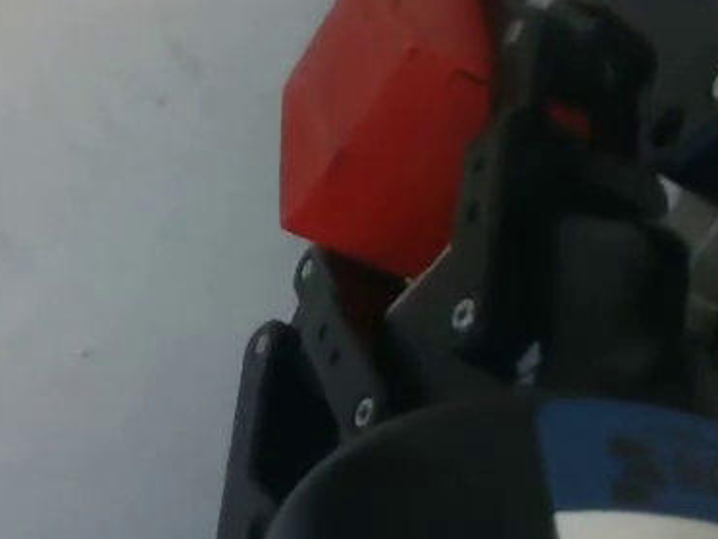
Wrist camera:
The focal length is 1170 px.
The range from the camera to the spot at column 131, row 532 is 0.468 m.
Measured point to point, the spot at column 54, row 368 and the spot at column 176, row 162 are 0.106 m apart.
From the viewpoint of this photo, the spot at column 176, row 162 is 0.345 m away.
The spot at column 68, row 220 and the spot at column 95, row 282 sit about 0.026 m from each other.
